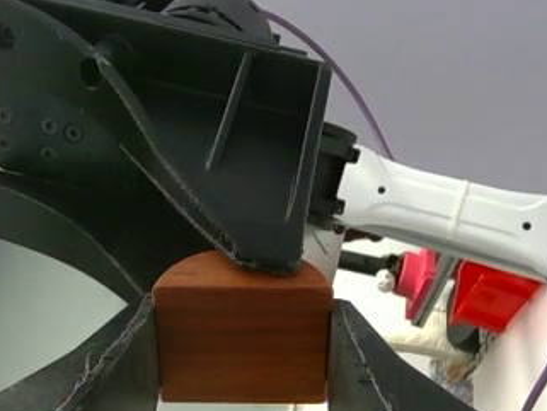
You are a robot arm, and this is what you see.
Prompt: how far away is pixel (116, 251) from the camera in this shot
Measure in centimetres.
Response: 19.2 centimetres.

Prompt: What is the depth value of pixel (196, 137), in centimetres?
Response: 16.8 centimetres.

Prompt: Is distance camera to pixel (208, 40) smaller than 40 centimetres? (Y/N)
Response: Y.

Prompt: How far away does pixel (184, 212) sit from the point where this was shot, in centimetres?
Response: 14.8 centimetres.

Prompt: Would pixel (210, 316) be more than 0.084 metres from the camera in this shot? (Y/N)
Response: Y.

